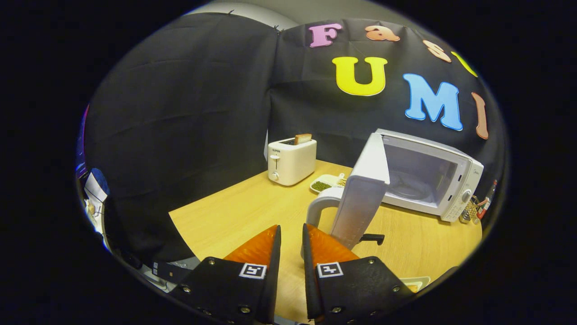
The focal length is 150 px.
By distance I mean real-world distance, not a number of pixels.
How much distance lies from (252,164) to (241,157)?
104mm

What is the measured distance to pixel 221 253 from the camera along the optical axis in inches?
9.19

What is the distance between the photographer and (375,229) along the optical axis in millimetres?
298

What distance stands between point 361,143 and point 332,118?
21.7cm

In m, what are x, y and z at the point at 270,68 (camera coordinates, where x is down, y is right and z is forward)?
(-0.752, -0.145, 0.754)

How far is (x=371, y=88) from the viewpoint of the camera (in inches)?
22.31

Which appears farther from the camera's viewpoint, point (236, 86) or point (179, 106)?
point (236, 86)

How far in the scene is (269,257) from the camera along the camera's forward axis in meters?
0.082

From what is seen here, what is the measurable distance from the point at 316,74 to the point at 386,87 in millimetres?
411

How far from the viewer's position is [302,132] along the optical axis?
2.831ft

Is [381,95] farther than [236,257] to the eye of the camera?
Yes

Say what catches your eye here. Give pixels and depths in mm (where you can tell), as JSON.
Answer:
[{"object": "bread slice", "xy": [303, 138], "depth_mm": 528}, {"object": "wooden worktop", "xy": [234, 212], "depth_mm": 377}, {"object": "dark handle", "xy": [372, 238]}]

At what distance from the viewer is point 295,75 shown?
0.748 meters

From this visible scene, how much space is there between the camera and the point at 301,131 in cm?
86.2

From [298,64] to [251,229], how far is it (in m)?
1.013

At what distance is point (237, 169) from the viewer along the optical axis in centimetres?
84.2

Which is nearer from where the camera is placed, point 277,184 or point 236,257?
point 236,257

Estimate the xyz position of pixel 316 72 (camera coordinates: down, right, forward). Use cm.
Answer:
(-64.1, 13.8, 68.5)
